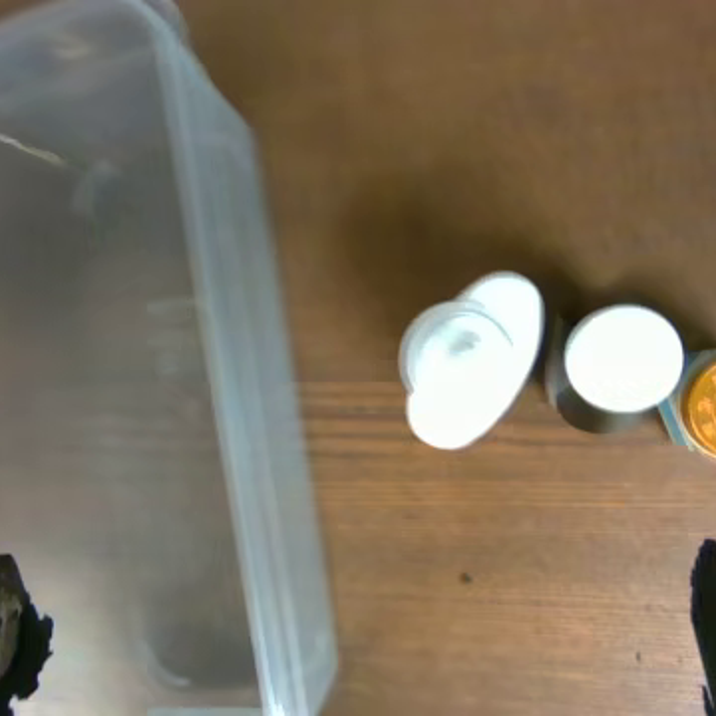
Project the fingertip-to-white cap @ (472, 339) vector onto the approach axis: how long is it (m)? Digits only. 0.085
to point at the white cap @ (472, 339) how must the gripper move in left right and up down
Answer in m. Digits only. Use signs: + is left and up. (-0.036, 0.004)
